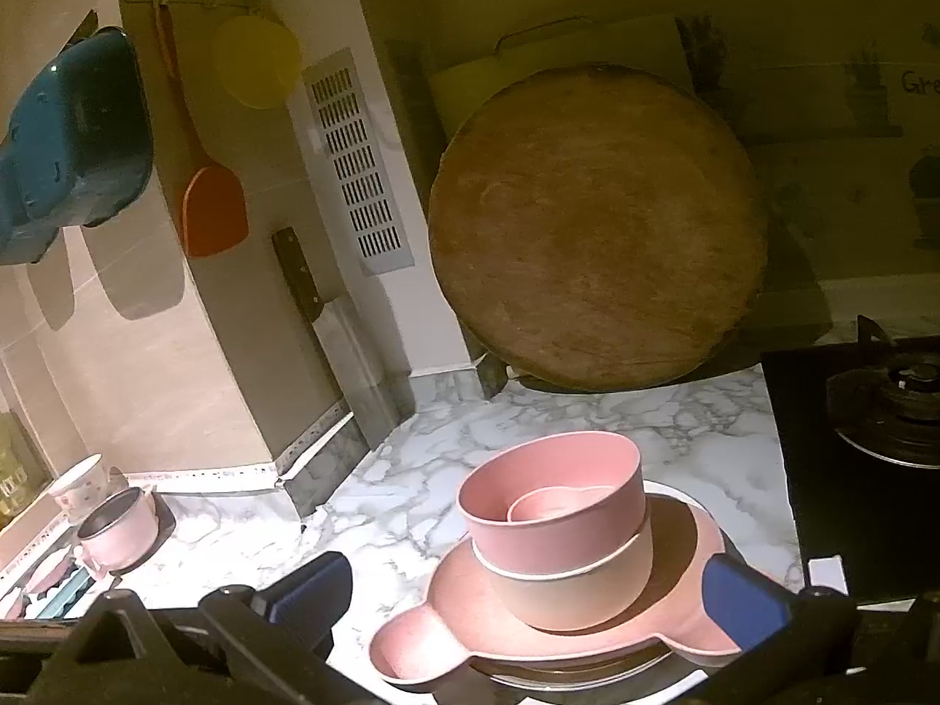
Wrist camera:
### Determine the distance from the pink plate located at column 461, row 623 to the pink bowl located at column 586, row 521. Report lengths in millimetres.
~125 millimetres

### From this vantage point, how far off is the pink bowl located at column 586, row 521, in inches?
~11.1 inches

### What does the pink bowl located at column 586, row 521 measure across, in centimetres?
~9.9 centimetres

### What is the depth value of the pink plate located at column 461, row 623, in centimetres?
~34.2 centimetres

